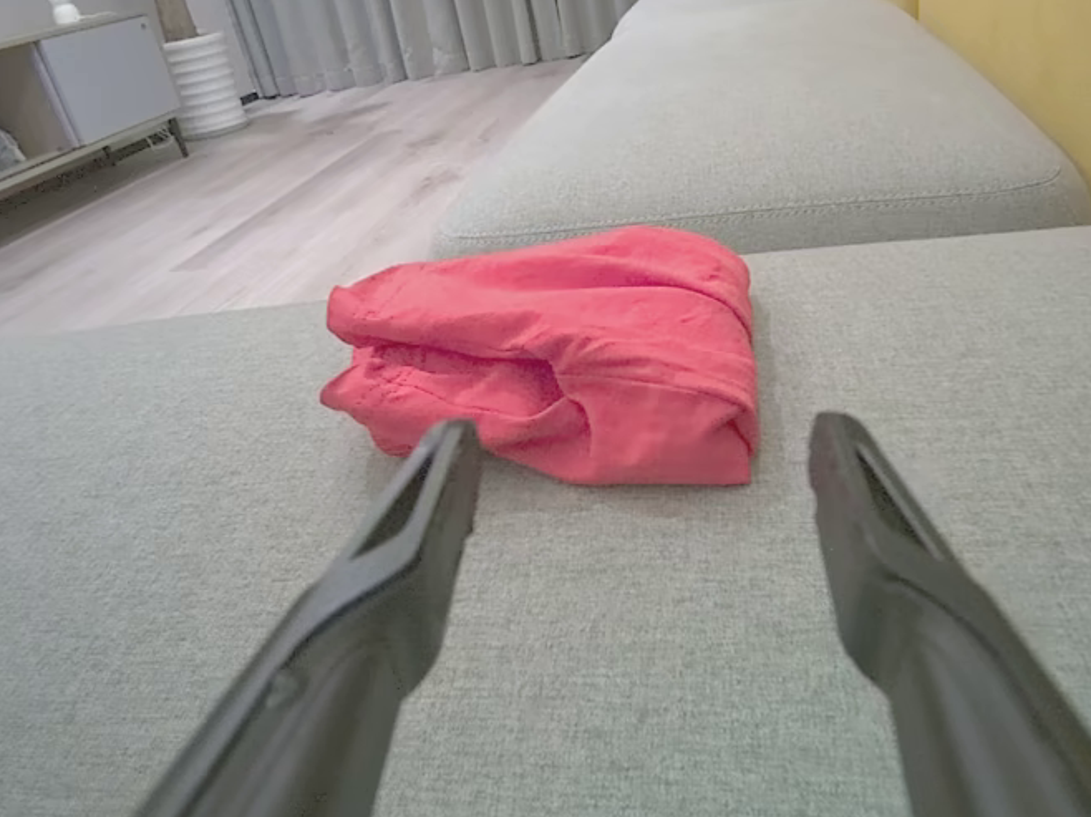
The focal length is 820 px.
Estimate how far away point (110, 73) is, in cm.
255.3
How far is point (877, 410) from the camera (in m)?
0.292
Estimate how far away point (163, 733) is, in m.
0.218
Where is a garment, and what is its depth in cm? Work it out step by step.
Pixel: (569, 342)
Edge pixels: (353, 355), (753, 355)
Size in the image = 753 − 353 = 400 px
Real size ≈ 14.0 cm
Depth = focal length × real size / size in the image = 820 × 14.0 / 400 = 28.7 cm
